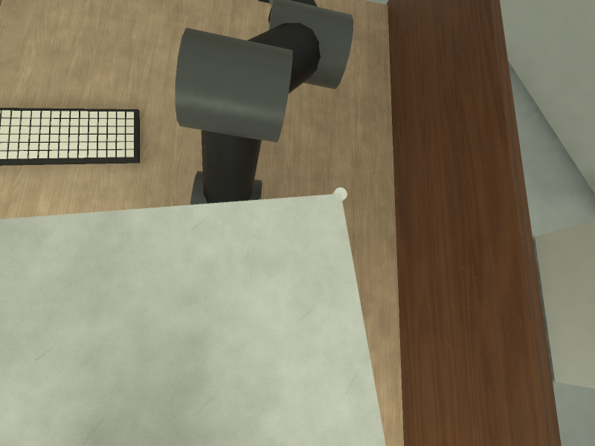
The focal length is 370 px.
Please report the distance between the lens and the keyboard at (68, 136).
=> Approx. 80.2 cm.
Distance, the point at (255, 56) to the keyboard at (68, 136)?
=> Approx. 61.3 cm.
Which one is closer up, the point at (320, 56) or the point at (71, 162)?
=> The point at (320, 56).
